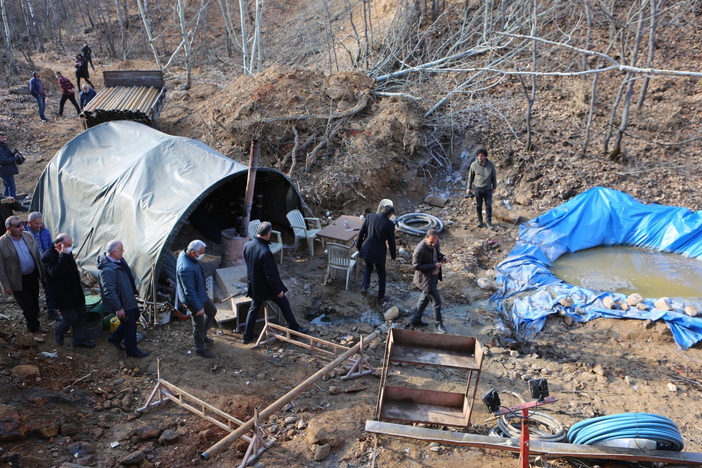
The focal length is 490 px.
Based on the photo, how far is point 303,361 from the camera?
6349 mm

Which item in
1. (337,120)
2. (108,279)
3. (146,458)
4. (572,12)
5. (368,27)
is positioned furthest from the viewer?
(368,27)

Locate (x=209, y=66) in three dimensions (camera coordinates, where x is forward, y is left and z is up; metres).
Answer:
(21.44, 6.14, 7.24)

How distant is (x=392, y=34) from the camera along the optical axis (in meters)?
15.6

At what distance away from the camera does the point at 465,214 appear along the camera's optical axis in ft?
36.3

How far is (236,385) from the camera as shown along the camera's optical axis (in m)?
5.86

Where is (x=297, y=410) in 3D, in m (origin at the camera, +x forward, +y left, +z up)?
(5.50, 0.59, -1.95)

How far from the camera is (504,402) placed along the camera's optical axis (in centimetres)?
583

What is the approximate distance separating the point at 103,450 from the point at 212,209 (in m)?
5.94

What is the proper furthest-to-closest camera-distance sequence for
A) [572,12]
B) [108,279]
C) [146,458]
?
[572,12] > [108,279] > [146,458]

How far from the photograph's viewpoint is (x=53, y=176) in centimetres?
903

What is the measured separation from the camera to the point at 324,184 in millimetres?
10811

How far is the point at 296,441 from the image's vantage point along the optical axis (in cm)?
505

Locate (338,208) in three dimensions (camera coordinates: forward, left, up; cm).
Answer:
(1082, 27, 56)

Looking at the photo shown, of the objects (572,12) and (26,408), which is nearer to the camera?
(26,408)

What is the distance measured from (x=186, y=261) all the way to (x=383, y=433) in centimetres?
304

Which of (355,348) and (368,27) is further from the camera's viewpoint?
(368,27)

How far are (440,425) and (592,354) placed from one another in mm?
3070

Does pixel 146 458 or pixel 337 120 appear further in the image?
pixel 337 120

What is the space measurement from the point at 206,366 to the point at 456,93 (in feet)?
33.1

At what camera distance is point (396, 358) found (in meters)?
5.18

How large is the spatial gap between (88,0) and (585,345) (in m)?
28.3

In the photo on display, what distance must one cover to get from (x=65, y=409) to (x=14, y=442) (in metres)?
0.55
